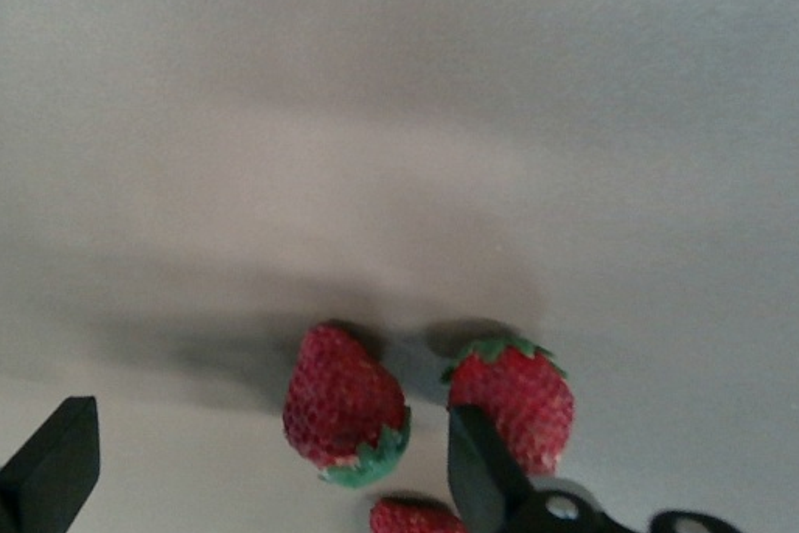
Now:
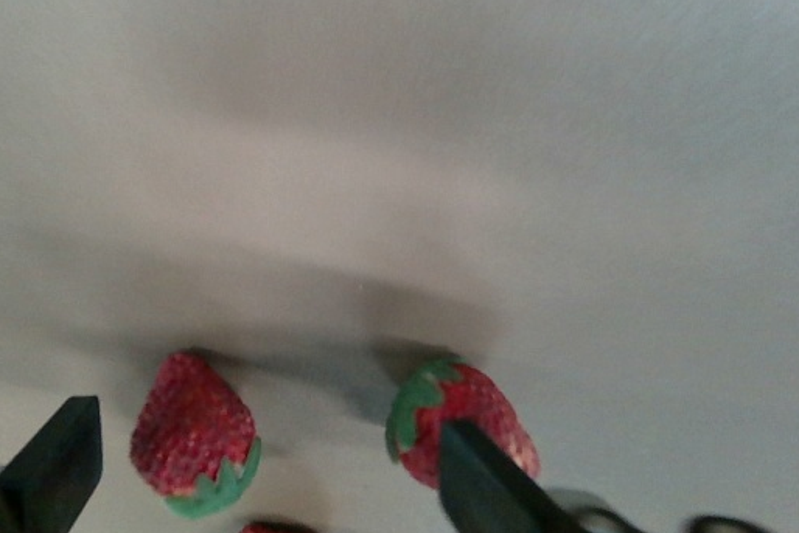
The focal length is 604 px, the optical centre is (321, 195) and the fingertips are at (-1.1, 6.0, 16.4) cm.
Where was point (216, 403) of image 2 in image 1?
[366, 372]
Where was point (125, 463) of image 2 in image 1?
[274, 439]
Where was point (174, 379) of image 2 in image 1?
[322, 351]
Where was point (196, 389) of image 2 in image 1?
[345, 359]
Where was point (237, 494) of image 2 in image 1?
[395, 463]
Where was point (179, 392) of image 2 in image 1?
[329, 363]
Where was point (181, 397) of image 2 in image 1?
[331, 367]
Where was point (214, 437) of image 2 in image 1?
[369, 405]
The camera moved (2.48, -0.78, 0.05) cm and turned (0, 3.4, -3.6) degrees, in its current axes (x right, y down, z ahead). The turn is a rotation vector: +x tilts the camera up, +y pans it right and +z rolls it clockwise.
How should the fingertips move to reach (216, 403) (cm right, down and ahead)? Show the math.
In image 1: (366, 372)
Lens distortion: small
With the camera's turn undone = (366, 372) rotated by (0, -3.4, 3.6) degrees = (319, 373)
Shift in x = 319 − 216 = 103 px
Pixels from centre = 319 − 321 = -2 px
Depth = (focal length × move right − pixels from centre × move ahead) / shift = (604 × 2.48 − (-2) × 0.05) / 103 = (1497.92 − (-0.1)) / 103 = 1498.02 / 103 = 14.5 cm
Right of the camera = (x − centre x) × depth / focal length = (216 − 321) × 14.5 / 604 = -2.5 cm
Down from the camera = (y − centre y) × depth / focal length = (403 − 195) × 14.5 / 604 = 5.0 cm
From the fingertips = (right, down, depth) − fingertips = (-2.5, 5.0, 14.5) − (-1.1, 6.0, 16.4) = (-1.4, -1.0, -1.9) cm
Between the fingers? maybe
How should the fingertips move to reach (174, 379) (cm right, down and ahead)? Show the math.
In image 1: (322, 351)
Lens distortion: small
With the camera's turn undone = (322, 351) rotated by (0, -3.4, 3.6) degrees = (276, 350)
Shift in x = 276 − 174 = 102 px
Pixels from centre = 276 − 321 = -45 px
Depth = (focal length × move right − pixels from centre × move ahead) / shift = (604 × 2.48 − (-45) × 0.05) / 102 = (1497.92 − (-2.25)) / 102 = 1500.17 / 102 = 14.7 cm
Right of the camera = (x − centre x) × depth / focal length = (174 − 321) × 14.7 / 604 = -3.6 cm
Down from the camera = (y − centre y) × depth / focal length = (379 − 195) × 14.7 / 604 = 4.5 cm
From the fingertips = (right, down, depth) − fingertips = (-3.6, 4.5, 14.7) − (-1.1, 6.0, 16.4) = (-2.5, -1.5, -1.7) cm
Between the fingers? maybe
